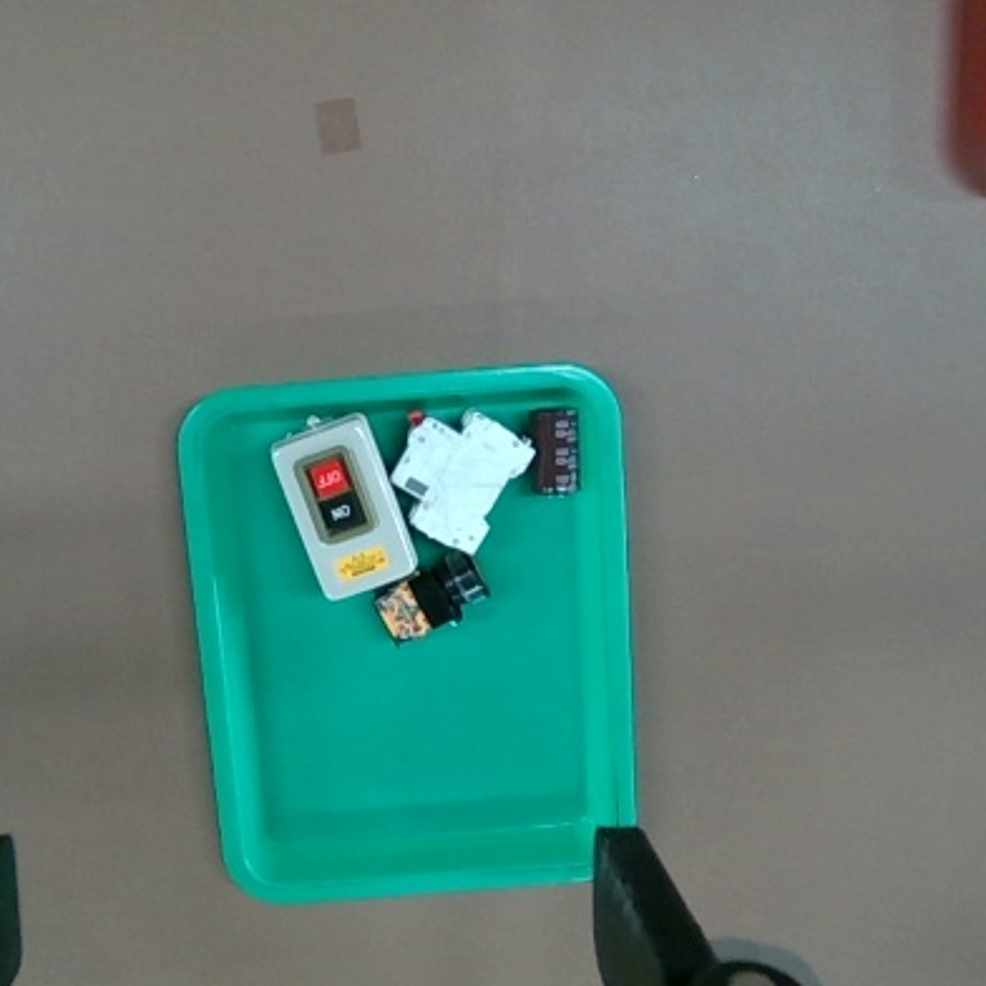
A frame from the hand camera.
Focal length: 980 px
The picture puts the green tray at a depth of 63.8 cm.
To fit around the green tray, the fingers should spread 26.5 cm.
